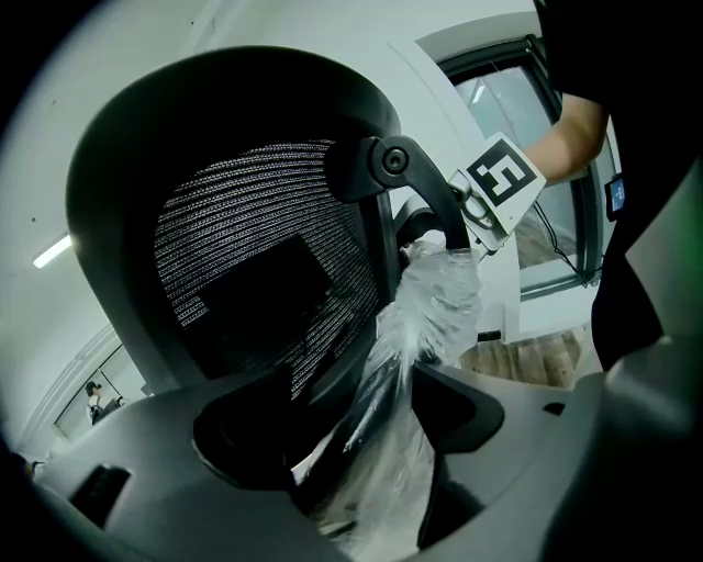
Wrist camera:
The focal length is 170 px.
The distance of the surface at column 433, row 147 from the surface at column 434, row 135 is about 6 centimetres.
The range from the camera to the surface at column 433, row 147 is 59 centimetres.
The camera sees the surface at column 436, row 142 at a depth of 57 centimetres.
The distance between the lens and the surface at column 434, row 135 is 56 centimetres.
